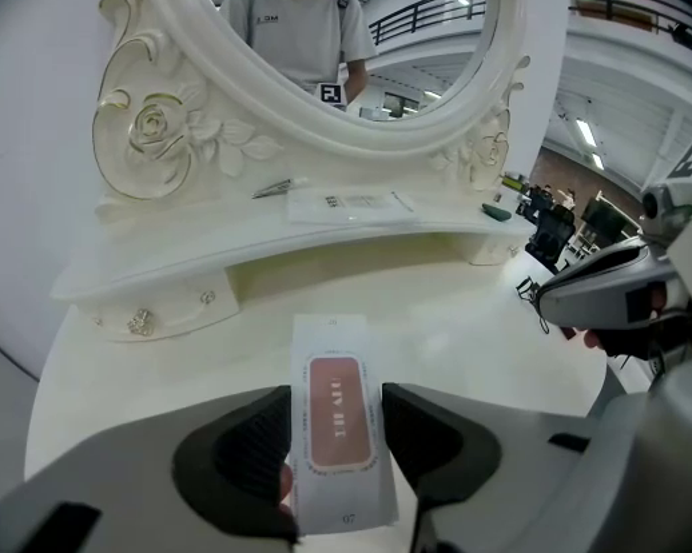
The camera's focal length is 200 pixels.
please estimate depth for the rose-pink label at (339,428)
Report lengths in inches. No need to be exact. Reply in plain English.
From the lens, the rose-pink label at (339,428) is about 3 inches away.
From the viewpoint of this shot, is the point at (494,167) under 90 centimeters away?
Yes
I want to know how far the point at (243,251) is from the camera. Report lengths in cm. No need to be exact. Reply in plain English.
Relative to the camera, the point at (243,251) sits at a depth of 14 centimeters.
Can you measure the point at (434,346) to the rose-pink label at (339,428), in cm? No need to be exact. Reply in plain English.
The direct distance between the point at (434,346) and the rose-pink label at (339,428) works out to 16 centimeters.
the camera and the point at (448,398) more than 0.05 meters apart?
Yes
